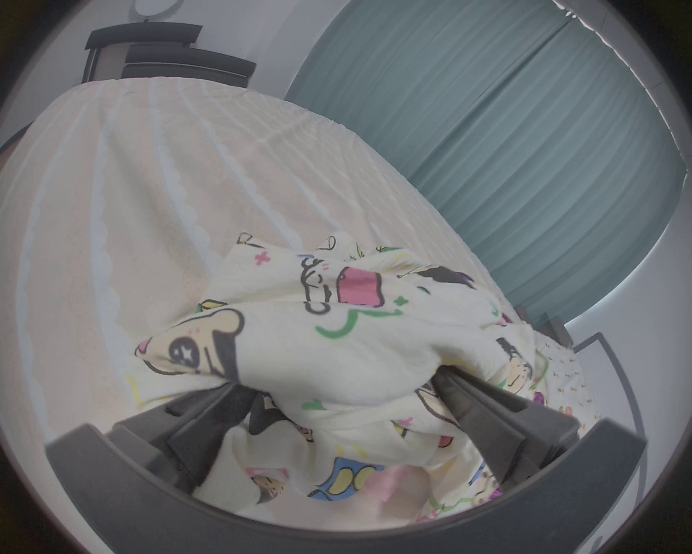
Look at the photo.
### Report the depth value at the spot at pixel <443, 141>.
Roughly 103.1 centimeters.

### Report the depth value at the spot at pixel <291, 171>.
Roughly 25.4 centimeters.

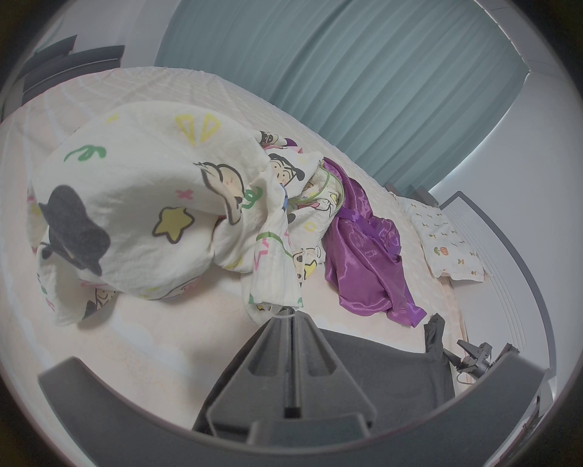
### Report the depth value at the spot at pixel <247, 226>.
Roughly 10.2 centimeters.

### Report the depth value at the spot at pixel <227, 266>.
Roughly 10.6 centimeters.

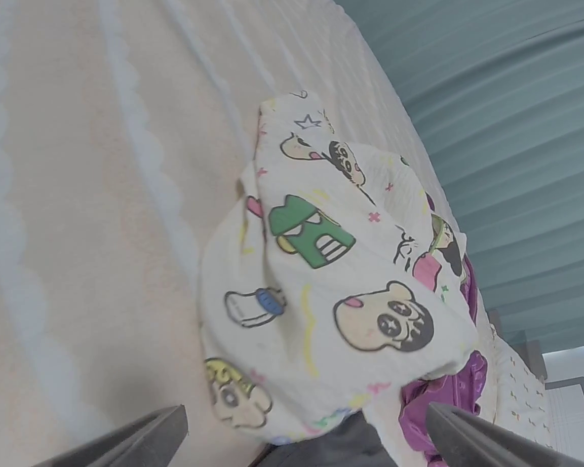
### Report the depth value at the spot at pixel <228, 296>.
Roughly 12.0 centimeters.

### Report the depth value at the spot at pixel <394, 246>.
Roughly 15.7 centimeters.

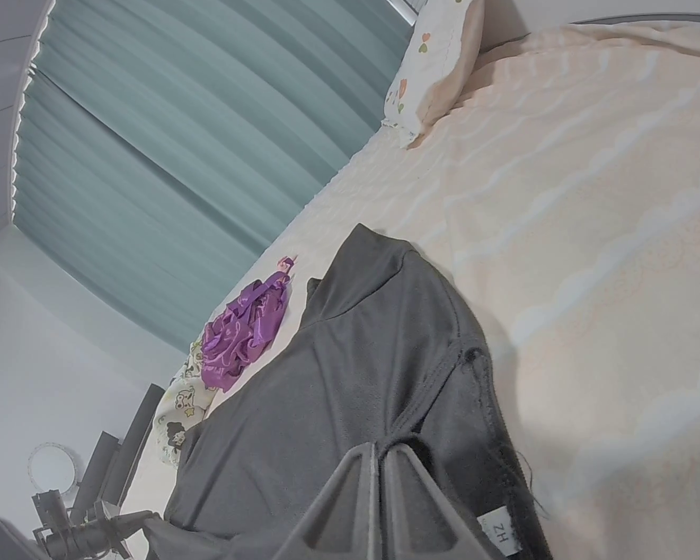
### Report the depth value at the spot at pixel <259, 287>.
Roughly 55.8 centimeters.

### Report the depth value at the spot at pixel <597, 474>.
Roughly 6.1 centimeters.

